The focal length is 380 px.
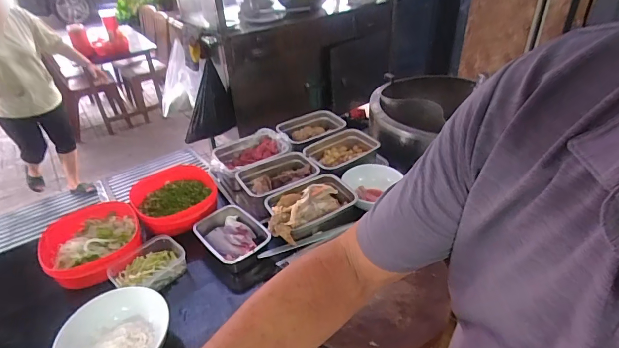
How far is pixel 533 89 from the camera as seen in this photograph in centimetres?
24.5

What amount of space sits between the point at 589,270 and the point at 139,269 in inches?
33.19

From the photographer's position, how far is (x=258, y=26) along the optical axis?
185.9 centimetres

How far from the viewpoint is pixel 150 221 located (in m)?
0.905

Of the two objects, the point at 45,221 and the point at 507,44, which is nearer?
the point at 507,44

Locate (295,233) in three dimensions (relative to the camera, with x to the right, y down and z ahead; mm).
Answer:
(-31, 134, 854)

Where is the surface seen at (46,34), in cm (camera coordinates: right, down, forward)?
(-132.5, -70.3, 192.4)

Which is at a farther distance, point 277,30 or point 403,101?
point 277,30

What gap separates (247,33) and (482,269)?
5.798ft

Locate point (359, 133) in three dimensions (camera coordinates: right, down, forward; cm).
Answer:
(15.2, -12.1, 115.2)

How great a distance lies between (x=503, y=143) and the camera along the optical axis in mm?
255

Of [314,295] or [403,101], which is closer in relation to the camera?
[314,295]

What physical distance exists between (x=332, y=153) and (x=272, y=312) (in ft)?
2.615

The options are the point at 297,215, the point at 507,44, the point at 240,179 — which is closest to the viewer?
the point at 297,215

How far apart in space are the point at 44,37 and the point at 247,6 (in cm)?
104.9

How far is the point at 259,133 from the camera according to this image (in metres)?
1.164

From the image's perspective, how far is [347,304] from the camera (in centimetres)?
40.0

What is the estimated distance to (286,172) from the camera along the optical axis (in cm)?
106.1

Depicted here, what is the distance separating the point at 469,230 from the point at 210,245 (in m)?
0.692

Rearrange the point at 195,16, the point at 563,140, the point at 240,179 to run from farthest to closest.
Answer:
the point at 195,16 → the point at 240,179 → the point at 563,140

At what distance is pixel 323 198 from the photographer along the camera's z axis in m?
0.894

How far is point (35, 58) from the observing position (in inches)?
75.16

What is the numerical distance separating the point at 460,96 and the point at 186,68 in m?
1.349
